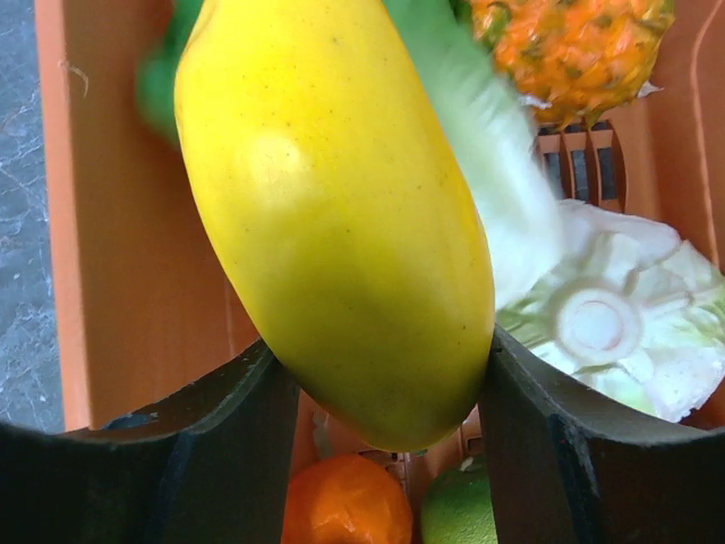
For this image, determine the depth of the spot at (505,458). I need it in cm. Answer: About 10.5 centimetres.
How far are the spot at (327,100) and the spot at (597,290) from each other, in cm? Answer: About 16.2 centimetres.
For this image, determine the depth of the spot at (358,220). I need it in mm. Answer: The camera is 88 millimetres from the spot at (358,220).
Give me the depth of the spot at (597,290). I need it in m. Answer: It's 0.201 metres away.
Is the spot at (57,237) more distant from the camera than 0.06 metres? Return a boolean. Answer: True
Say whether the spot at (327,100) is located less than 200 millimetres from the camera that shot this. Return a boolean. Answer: True
